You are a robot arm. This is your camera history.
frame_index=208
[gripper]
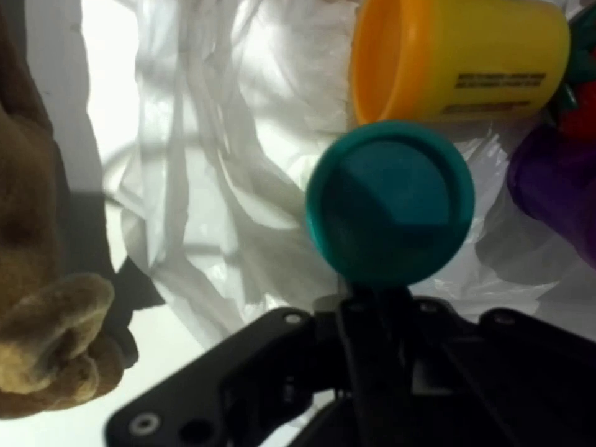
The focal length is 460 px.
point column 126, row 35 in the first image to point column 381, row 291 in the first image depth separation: 1.0 inches
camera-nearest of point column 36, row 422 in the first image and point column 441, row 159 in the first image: point column 441, row 159 in the first image
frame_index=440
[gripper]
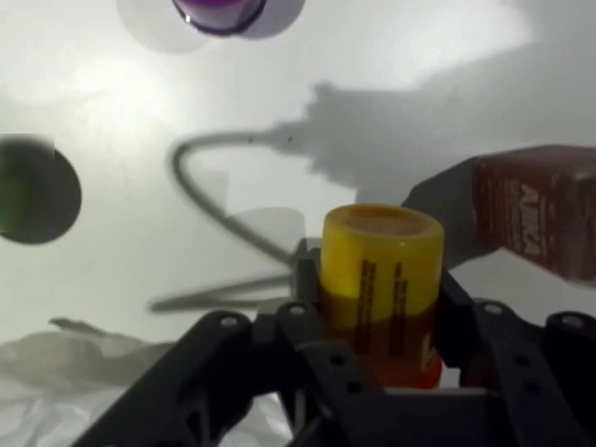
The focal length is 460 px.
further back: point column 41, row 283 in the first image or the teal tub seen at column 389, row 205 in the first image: point column 41, row 283 in the first image
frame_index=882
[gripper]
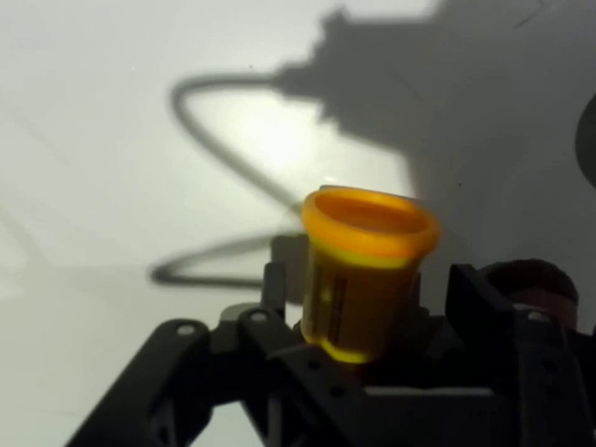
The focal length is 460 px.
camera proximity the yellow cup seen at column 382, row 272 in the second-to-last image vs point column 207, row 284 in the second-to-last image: the yellow cup seen at column 382, row 272 in the second-to-last image
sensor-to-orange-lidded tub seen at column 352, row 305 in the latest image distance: 6.1 inches
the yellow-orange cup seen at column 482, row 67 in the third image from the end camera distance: 5.3 inches
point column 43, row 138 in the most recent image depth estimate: 8.0 inches
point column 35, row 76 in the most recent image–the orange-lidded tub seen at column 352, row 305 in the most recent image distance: 6.6 inches
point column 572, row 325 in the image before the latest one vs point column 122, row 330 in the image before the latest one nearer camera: point column 572, row 325 in the image before the latest one
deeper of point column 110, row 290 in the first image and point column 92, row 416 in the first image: point column 92, row 416 in the first image
